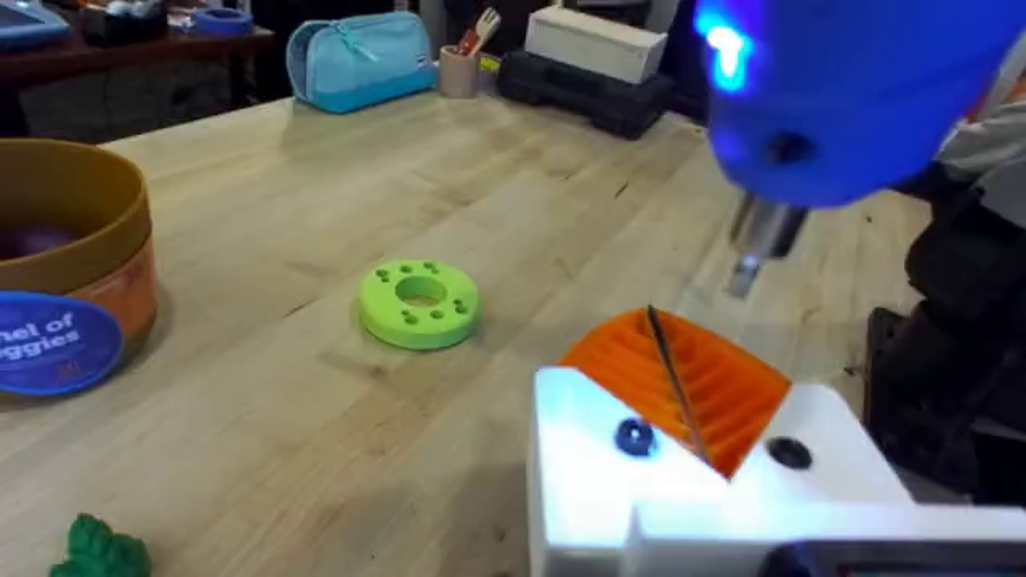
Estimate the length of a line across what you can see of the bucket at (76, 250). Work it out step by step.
Actual size ≈ 14.9 cm
Opposite edges: (78, 145), (78, 390)
Size in the image = 390 − 145 = 245 px
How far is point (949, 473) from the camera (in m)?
0.379
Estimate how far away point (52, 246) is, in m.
0.361
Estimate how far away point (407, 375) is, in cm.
38.2
